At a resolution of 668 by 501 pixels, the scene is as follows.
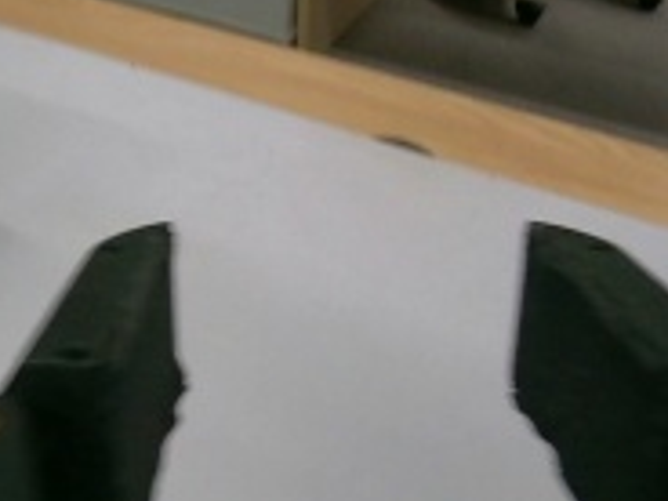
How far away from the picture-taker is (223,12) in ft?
5.30

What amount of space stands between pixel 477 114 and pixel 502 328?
18.3cm

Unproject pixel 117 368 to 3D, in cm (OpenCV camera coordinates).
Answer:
(-2.0, 1.1, 7.0)

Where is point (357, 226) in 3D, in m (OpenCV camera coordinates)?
(0.009, -0.010, 0.339)

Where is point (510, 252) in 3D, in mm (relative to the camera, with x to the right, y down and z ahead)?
(73, 1, 335)

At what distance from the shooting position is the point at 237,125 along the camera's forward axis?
39.1cm

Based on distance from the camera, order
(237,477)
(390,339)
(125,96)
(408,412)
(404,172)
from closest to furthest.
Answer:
(237,477) → (408,412) → (390,339) → (404,172) → (125,96)

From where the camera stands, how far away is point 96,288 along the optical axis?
0.08 metres

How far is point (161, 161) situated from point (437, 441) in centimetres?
18.5

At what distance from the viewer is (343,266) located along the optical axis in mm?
321

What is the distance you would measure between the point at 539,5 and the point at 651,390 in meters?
1.93

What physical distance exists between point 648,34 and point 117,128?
5.827 feet

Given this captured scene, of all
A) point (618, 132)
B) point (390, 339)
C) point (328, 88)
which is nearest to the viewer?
point (390, 339)

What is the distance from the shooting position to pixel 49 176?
350 millimetres

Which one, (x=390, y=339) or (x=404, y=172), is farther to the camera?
(x=404, y=172)

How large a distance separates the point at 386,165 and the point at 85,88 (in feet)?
0.54

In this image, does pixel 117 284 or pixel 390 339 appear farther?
pixel 390 339

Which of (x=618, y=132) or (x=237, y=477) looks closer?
(x=237, y=477)

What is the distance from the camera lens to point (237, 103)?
15.99 inches

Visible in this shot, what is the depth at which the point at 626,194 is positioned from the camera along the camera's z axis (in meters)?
0.40

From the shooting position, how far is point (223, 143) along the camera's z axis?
1.246ft

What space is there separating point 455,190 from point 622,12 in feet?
5.93

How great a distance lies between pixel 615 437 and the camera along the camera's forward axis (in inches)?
3.14
